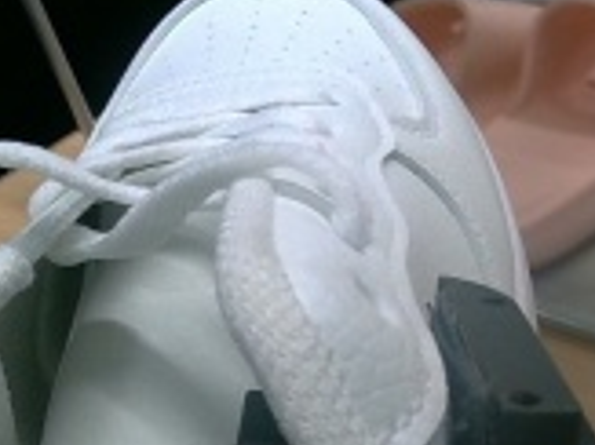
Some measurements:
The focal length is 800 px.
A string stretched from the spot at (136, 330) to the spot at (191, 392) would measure 1.6 cm.
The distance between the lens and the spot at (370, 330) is 8.7 cm.
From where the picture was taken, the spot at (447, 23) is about 46.0 cm away.
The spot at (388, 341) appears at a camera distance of 8.7 cm.
